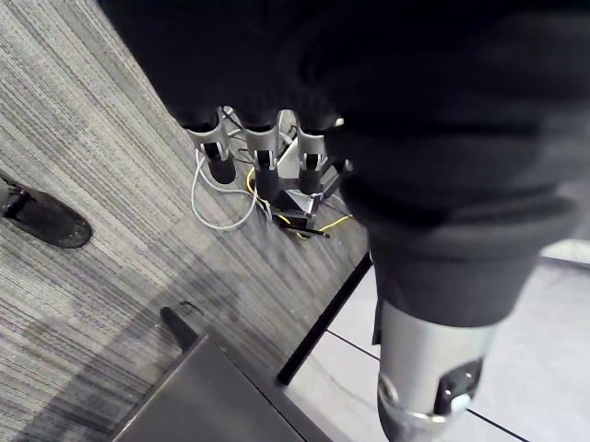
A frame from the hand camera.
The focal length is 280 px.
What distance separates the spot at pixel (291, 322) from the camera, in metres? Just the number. 0.835
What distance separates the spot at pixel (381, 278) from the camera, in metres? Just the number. 0.063
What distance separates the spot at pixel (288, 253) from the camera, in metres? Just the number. 0.796
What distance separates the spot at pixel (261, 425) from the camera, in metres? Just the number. 0.273
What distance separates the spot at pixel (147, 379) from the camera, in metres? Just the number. 0.607
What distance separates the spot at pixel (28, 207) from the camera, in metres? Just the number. 0.425
